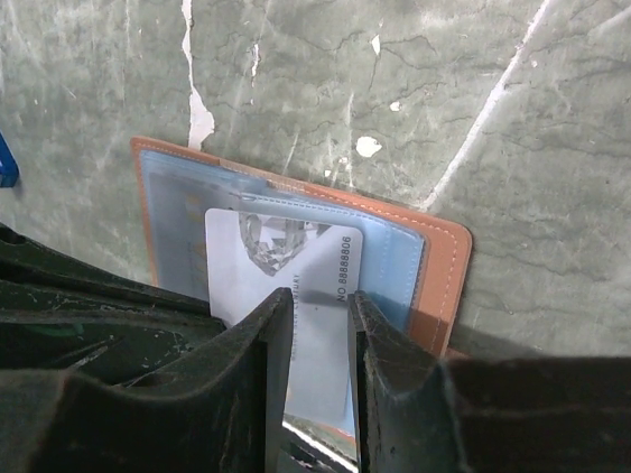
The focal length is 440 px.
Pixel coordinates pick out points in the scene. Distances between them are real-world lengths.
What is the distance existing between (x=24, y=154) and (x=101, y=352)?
22.0 cm

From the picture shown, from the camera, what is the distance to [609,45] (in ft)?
0.30

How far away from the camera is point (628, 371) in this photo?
0.03 meters

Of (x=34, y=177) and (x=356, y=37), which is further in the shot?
(x=34, y=177)

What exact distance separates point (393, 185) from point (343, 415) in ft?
0.31

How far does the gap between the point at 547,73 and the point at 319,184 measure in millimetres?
77

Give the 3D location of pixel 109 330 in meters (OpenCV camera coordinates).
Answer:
(-0.069, 0.031, 0.150)

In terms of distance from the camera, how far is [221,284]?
0.16 metres

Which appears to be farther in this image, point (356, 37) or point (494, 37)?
point (356, 37)

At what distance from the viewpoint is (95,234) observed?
27.6 centimetres

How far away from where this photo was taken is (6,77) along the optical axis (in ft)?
0.94

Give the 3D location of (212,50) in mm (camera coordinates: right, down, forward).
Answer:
(-38, -68, 165)

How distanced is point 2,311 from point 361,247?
108mm

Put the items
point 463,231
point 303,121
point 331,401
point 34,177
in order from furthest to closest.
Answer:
point 34,177 → point 331,401 → point 303,121 → point 463,231

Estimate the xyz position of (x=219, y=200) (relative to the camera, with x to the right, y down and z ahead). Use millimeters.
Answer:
(-37, -14, 171)

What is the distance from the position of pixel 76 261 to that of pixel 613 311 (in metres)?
0.17

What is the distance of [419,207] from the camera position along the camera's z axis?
0.13m

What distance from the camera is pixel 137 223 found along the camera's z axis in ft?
0.79

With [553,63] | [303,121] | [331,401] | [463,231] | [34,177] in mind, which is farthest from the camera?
[34,177]

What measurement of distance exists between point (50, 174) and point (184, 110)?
157 mm

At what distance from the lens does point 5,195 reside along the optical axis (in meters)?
0.36

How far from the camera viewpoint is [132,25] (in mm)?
190
